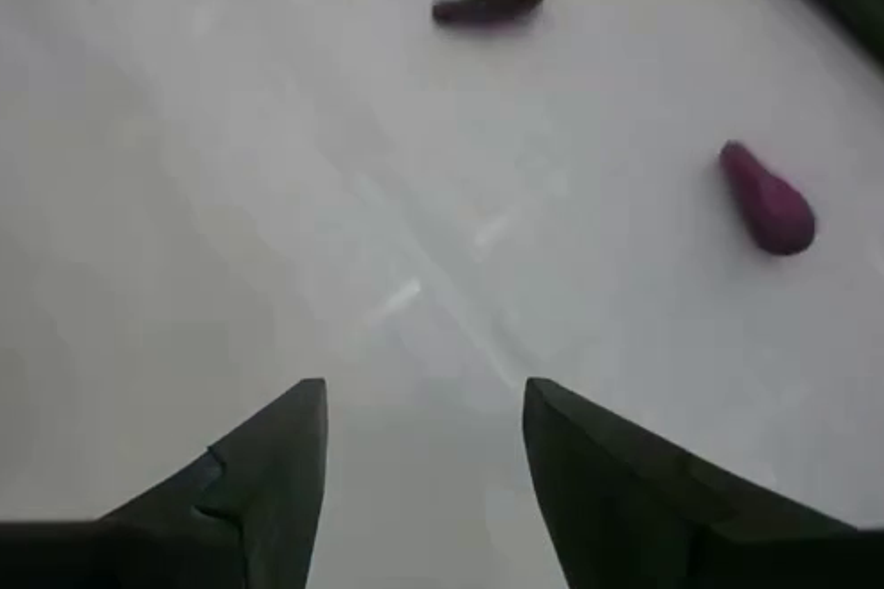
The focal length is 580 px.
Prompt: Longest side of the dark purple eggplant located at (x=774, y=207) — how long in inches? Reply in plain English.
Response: My estimate is 2.4 inches.

